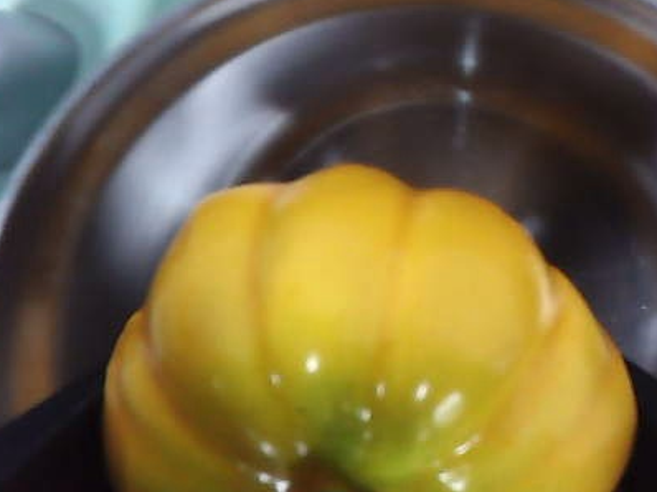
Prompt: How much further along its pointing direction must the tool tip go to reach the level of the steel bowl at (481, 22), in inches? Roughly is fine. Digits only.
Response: 2

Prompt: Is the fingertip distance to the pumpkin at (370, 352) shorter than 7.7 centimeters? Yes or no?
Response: yes

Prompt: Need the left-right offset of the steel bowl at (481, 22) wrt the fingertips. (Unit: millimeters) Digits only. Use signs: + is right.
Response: 23

